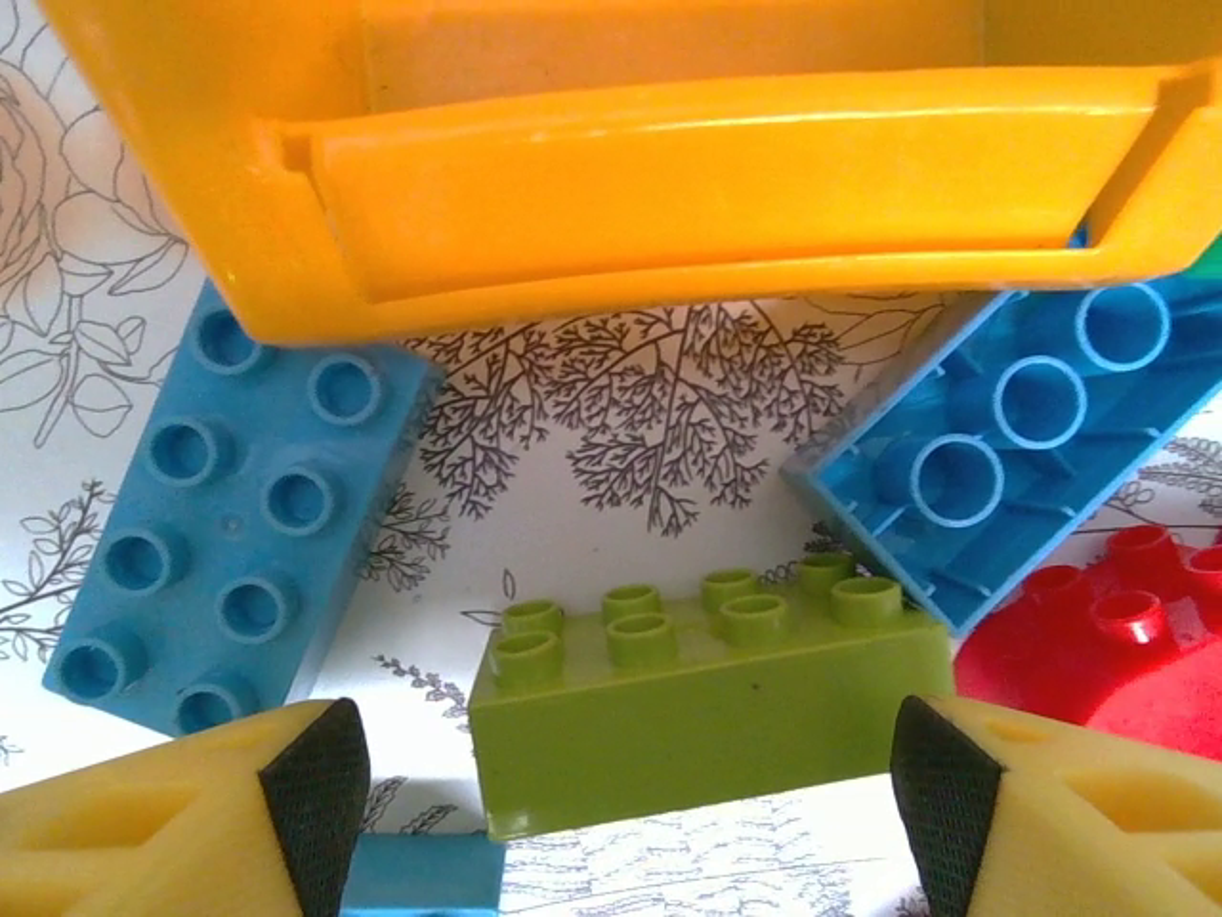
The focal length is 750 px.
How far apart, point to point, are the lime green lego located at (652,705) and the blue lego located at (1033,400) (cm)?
~7.2 cm

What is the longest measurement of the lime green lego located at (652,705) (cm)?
Somewhere around 6.3 cm.

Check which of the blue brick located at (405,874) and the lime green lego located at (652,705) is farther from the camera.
I'd go with the blue brick.

